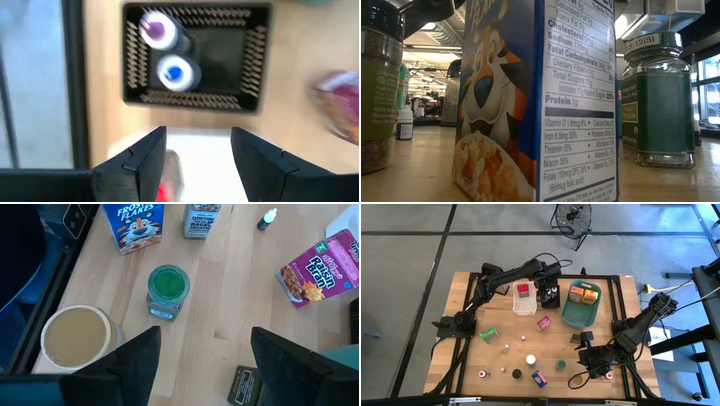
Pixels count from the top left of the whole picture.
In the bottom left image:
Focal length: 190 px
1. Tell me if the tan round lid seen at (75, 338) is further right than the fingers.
no
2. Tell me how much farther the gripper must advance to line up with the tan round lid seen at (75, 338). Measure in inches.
2.2 in
